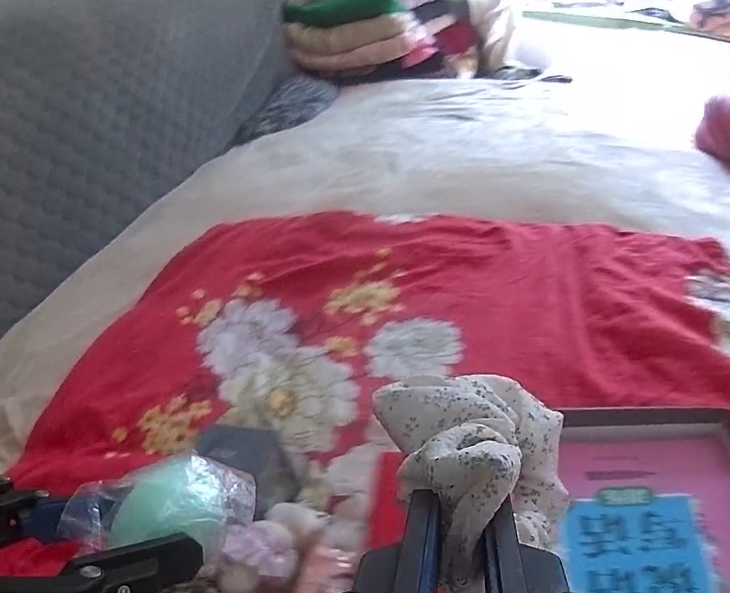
The depth of the point at <594, 207> is eight hundred three millimetres.
Looking at the point at <524, 276> and the point at <498, 343>, the camera sits closer to the point at <498, 343>.
Of the point at <517, 130> and the point at <693, 498>, the camera is closer to the point at <693, 498>.
As the crow flies, the point at <262, 553> to the point at <517, 130> is one thousand one hundred forty-three millimetres.
The range from the camera to the point at <262, 553> is three hundred twenty-three millimetres.
The point at <357, 4> has a depth from the camera of one thousand seven hundred ninety-one millimetres.
The point at <524, 276> and the point at <498, 343> are one hundred forty-one millimetres apart.
